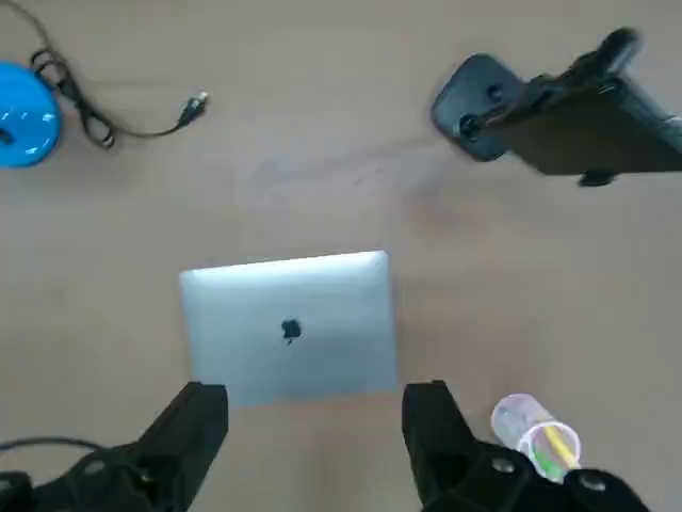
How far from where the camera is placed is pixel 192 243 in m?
0.600

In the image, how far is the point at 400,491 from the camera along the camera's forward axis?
0.657 metres

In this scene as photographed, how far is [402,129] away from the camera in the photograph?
0.595 metres

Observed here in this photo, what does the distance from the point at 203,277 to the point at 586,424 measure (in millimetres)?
646

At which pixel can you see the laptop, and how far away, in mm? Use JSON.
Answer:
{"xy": [289, 325], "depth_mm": 611}

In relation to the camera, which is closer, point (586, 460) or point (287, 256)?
point (287, 256)

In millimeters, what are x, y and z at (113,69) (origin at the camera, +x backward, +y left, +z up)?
(-569, 321, 265)

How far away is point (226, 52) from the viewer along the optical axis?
22.55 inches

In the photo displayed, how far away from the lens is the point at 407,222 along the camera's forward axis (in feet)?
2.005

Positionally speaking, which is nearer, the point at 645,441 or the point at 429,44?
the point at 429,44

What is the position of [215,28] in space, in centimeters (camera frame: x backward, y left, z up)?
(-56.9, 17.9, 32.3)

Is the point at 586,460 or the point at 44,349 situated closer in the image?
the point at 44,349

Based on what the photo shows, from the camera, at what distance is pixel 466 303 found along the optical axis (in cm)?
62.9

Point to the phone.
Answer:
(597, 122)

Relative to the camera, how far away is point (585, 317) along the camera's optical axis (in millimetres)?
640

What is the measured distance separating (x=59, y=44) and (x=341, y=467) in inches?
29.11

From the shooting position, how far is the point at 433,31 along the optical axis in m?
0.581

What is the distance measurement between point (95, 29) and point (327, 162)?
14.39 inches

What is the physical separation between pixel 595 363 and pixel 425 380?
0.273 metres
